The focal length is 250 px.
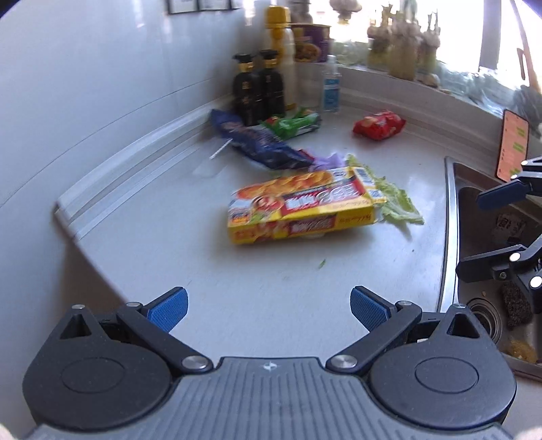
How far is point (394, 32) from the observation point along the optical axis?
1.171 ft

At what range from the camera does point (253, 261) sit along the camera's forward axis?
231mm

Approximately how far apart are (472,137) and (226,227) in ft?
1.69

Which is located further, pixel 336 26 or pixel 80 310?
pixel 336 26

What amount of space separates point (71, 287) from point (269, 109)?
1.552 ft

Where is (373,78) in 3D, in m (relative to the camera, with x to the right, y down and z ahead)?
(0.220, -0.323, 0.428)

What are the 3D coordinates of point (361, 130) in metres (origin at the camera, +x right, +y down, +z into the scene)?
(0.164, -0.177, 0.398)

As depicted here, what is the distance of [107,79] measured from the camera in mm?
235

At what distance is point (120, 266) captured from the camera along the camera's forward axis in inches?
9.21

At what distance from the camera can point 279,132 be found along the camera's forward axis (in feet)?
1.23

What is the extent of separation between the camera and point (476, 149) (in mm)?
372

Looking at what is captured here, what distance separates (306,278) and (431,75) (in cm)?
52.3

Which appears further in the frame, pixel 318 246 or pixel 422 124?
pixel 422 124

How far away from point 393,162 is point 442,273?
20.7 cm

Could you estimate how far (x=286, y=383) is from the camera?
51 mm

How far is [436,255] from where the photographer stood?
8.63 inches

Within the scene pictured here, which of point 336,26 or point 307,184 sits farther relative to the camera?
point 336,26
